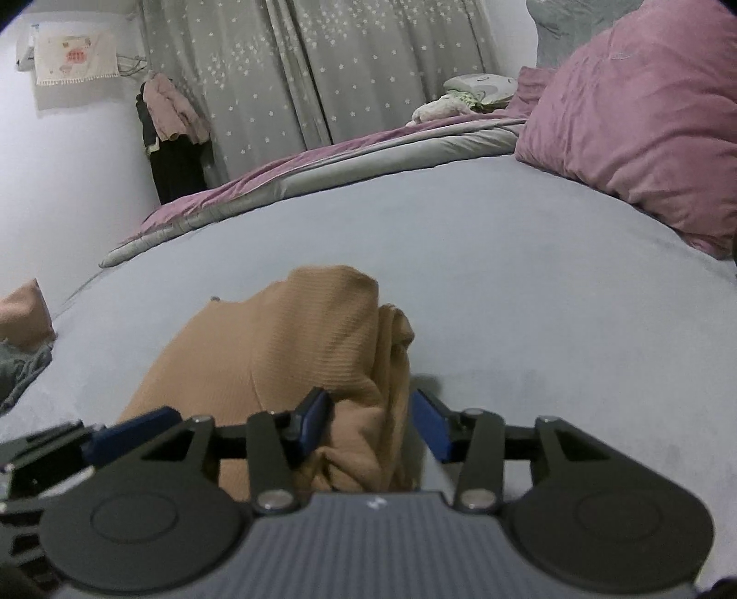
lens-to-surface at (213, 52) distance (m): 1.73
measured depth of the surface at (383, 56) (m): 1.75
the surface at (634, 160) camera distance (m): 0.29
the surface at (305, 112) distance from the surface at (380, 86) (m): 0.53
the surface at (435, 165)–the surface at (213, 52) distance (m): 2.24
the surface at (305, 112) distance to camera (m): 1.98
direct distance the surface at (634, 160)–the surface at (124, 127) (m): 2.88
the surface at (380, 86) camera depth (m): 1.87
